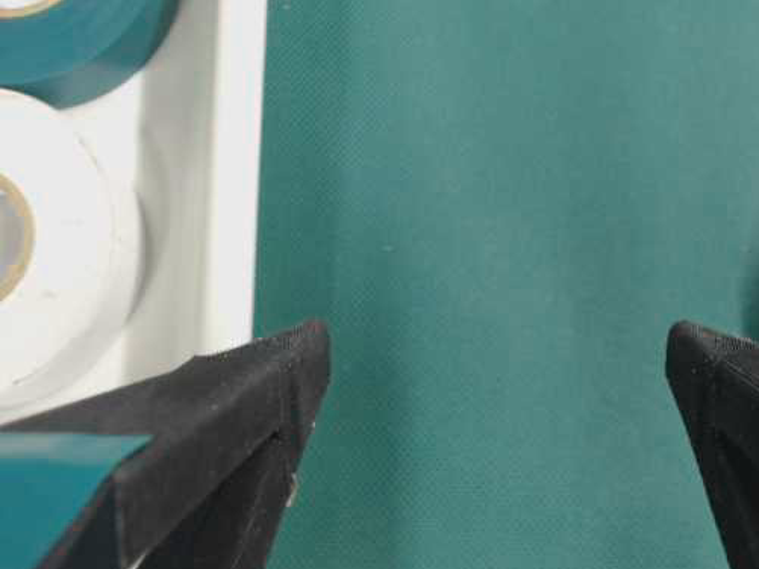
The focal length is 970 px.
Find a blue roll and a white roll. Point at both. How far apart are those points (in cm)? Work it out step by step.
Blue roll: pixel (71, 47), depth: about 23.2 cm
White roll: pixel (68, 226), depth: about 22.4 cm
Offset across the image: about 4.4 cm
Depth offset = 23.2 - 22.4 = 0.8 cm
Distance = sqrt(offset across the image^2 + depth offset^2) = sqrt(4.4^2 + 0.8^2) = 4.5 cm
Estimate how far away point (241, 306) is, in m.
0.200
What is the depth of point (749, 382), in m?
0.127
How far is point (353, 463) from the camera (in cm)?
23.3
